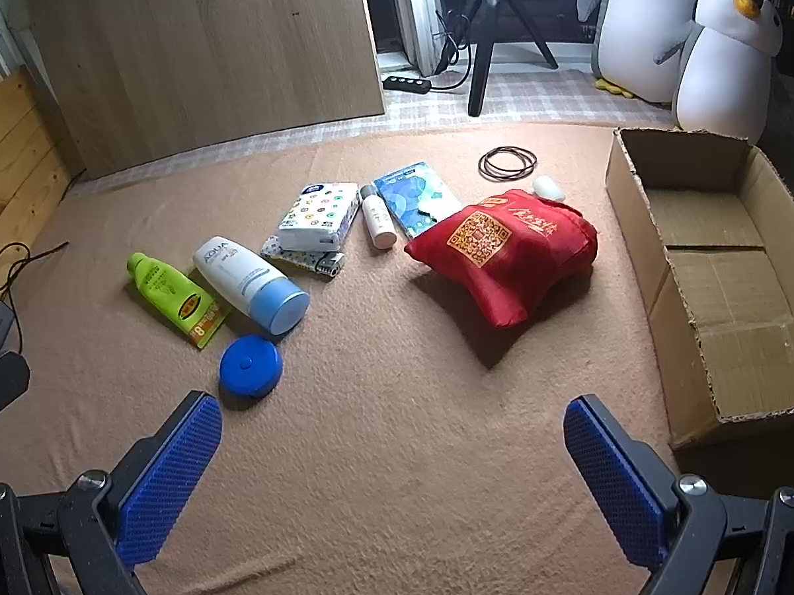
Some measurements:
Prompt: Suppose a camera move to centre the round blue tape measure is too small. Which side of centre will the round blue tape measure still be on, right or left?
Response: left

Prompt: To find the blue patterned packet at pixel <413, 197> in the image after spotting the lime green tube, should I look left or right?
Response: right

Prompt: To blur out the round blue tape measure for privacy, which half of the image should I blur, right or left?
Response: left

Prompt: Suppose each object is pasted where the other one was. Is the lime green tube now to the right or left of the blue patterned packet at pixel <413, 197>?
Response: right

